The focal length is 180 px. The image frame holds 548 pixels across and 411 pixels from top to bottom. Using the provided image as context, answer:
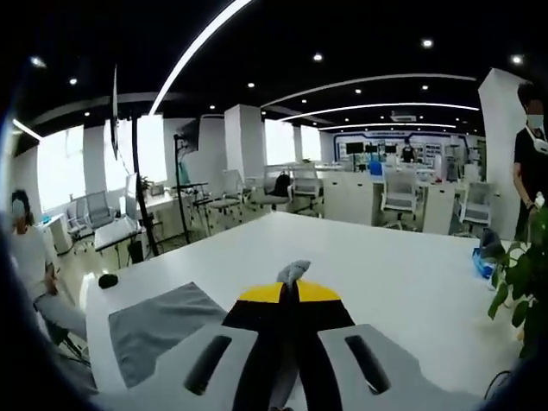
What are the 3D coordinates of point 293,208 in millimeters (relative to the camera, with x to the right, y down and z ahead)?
(380, 57, 3485)

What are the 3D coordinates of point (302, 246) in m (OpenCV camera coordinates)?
(0.113, 0.165, 0.715)

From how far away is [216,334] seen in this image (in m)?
0.052

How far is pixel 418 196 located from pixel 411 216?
1.276 ft

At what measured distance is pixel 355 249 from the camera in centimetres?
63.2

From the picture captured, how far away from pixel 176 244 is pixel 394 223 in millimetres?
3395

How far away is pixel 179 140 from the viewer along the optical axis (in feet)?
5.919

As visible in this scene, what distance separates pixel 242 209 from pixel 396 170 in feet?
10.404

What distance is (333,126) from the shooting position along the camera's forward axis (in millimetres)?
5575

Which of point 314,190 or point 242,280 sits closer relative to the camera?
point 242,280

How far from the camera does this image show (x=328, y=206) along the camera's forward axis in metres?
2.812

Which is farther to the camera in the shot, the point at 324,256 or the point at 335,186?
the point at 335,186

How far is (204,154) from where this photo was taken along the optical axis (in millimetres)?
4693

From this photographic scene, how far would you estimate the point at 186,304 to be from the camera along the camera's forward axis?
16.04 inches

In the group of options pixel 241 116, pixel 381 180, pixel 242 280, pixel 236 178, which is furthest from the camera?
pixel 241 116

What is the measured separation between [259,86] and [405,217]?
3968mm

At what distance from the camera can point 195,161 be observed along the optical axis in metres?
4.548

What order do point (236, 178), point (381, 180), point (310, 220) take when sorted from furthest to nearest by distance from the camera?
point (236, 178), point (381, 180), point (310, 220)

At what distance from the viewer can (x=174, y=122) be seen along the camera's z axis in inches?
162.62

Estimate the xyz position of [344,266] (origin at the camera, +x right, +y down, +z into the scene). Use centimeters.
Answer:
(22.8, 20.0, 54.1)

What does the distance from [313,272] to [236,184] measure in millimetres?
3117

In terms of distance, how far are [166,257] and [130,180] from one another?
434mm

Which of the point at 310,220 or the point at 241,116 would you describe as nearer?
the point at 310,220
